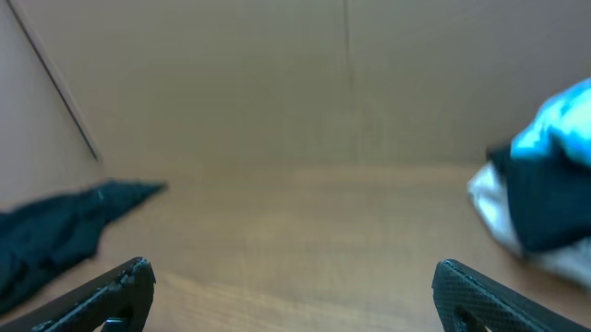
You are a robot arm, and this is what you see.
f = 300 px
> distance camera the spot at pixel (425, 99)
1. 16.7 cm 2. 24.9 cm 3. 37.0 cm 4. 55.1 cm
4
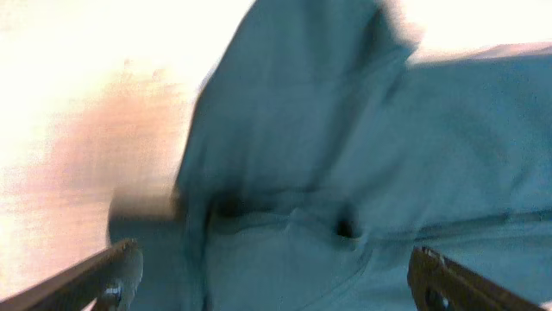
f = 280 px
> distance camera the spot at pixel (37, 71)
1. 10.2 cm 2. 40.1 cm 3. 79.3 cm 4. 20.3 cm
4
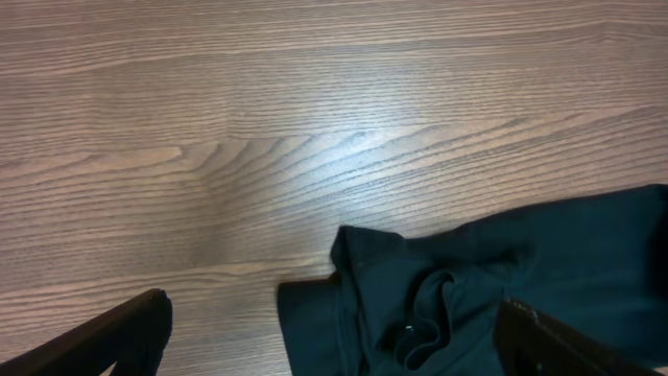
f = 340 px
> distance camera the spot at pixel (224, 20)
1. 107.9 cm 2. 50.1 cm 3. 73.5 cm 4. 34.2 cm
4
